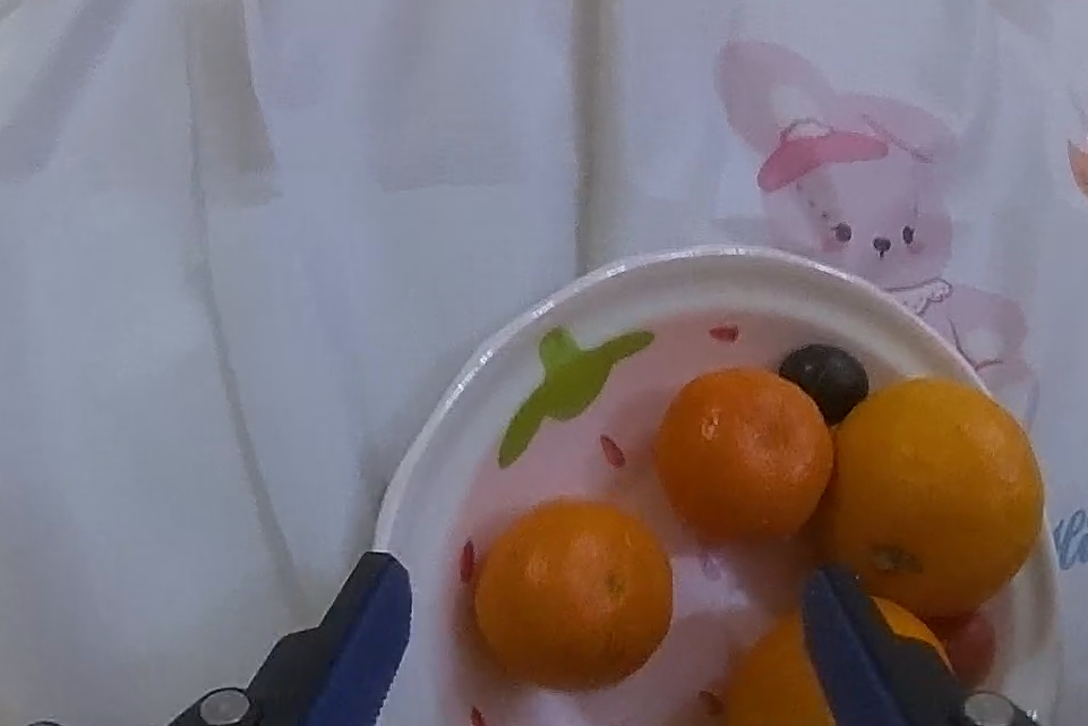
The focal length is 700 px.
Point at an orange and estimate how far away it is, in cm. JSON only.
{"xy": [572, 591], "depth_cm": 13.4}
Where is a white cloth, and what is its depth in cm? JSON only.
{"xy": [314, 14], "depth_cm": 17.1}
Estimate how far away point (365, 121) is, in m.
0.171
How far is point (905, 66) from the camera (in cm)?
23.7
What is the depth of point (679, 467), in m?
0.160
